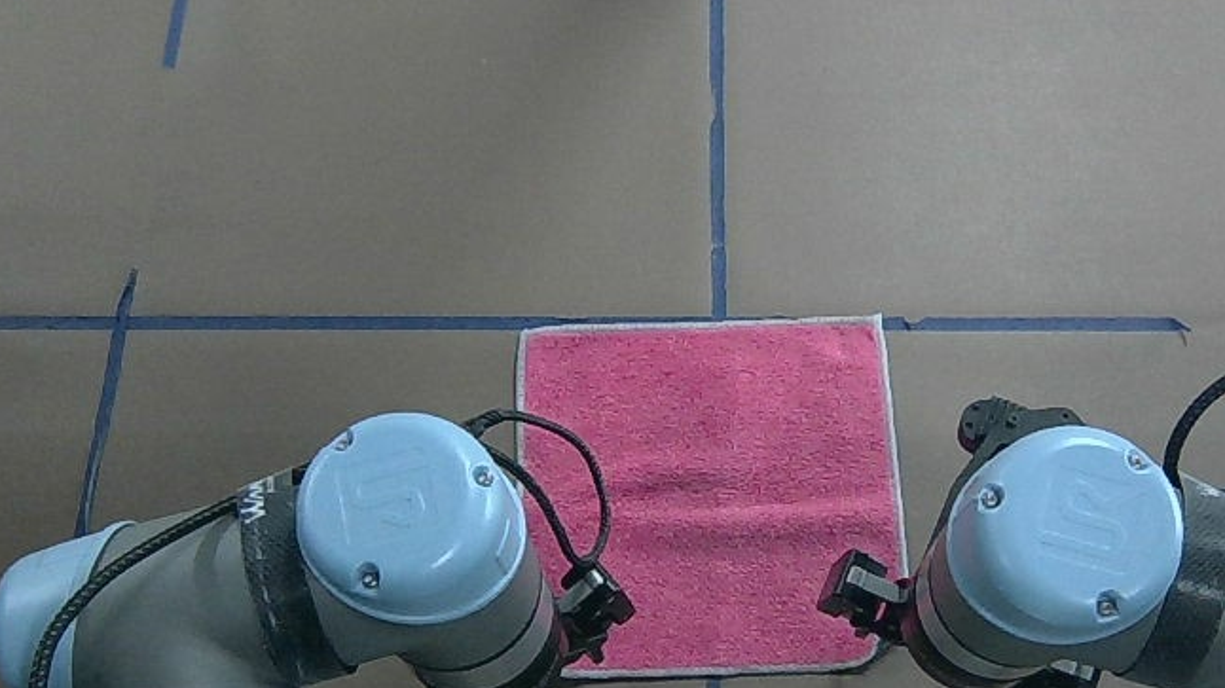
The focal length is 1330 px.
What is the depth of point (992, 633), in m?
0.52
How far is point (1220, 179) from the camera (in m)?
0.94
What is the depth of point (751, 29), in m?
0.98
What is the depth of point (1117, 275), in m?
0.92
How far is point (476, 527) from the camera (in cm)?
47.6
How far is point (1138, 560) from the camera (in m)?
0.46
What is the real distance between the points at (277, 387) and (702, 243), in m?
0.30
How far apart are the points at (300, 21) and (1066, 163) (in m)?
0.57
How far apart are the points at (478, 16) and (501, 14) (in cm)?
1.7
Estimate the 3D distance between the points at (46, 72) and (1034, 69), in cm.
72.5
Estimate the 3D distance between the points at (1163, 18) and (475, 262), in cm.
54.0
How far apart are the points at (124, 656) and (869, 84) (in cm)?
68.3
